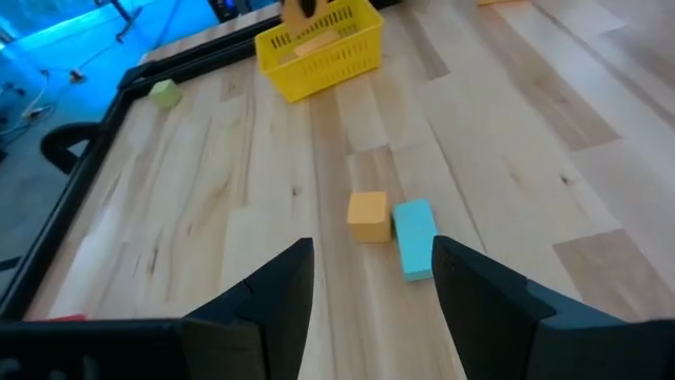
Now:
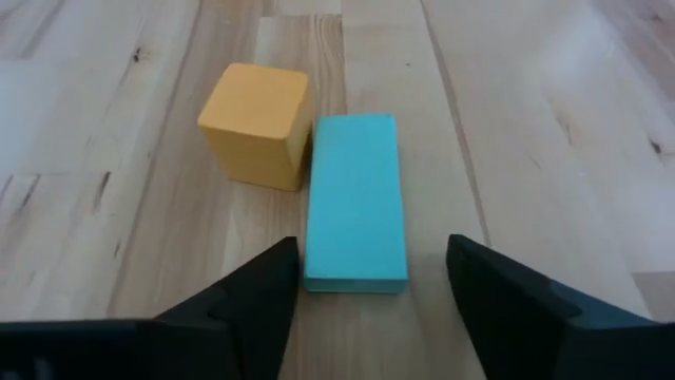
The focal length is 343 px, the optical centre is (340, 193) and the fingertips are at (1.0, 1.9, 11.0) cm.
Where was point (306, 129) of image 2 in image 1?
[389, 214]
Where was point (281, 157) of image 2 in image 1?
[382, 229]
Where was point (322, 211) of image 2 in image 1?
[405, 247]
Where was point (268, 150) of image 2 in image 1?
[377, 227]
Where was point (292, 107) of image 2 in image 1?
[383, 208]
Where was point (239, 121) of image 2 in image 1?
[364, 219]
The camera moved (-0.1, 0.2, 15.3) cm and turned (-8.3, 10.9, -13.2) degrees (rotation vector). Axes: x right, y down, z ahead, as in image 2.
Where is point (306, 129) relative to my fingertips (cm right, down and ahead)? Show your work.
Same point in image 1: (389, 214)
Lens distortion: small
Corrected for the turn = (389, 214) rotated by (8.3, -10.9, 13.2) degrees = (324, 168)
Shift in y = 168 − 129 = 39 px
Pixels from centre = 168 − 193 = -25 px
Depth = (focal length × move down − pixels from centre × move ahead) ÷ shift = (343 × 0.2 − (-25) × 15.3) ÷ 39 = (68.6 − (-382.5)) ÷ 39 = 451.1 ÷ 39 = 11.6 cm
Right of the camera = (x − centre x) × depth ÷ focal length = (306 − 340) × 11.6 ÷ 343 = -1.1 cm
Down from the camera = (y − centre y) × depth ÷ focal length = (129 − 193) × 11.6 ÷ 343 = -2.2 cm
Offset = (right, down, depth) − fingertips = (-1.1, -2.2, 11.6) − (1.0, 1.9, 11.0) = (-2.1, -4.1, 0.6) cm
Between the fingers? no
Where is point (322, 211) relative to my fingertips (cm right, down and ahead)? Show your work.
Same point in image 1: (405, 247)
Lens distortion: small
Corrected for the turn = (405, 247) rotated by (8.3, -10.9, 13.2) degrees = (331, 202)
Shift in x = 331 − 322 = 9 px, too small to triangulate
Depth ≈ 10.3 cm
Right of the camera = (x − centre x) × depth ÷ focal length = (322 − 340) × 10.3 ÷ 343 = -0.5 cm
Down from the camera = (y − centre y) × depth ÷ focal length = (211 − 193) × 10.3 ÷ 343 = 0.5 cm
Offset = (right, down, depth) − fingertips = (-0.5, 0.5, 10.3) − (1.0, 1.9, 11.0) = (-1.5, -1.4, -0.7) cm
Between the fingers? maybe
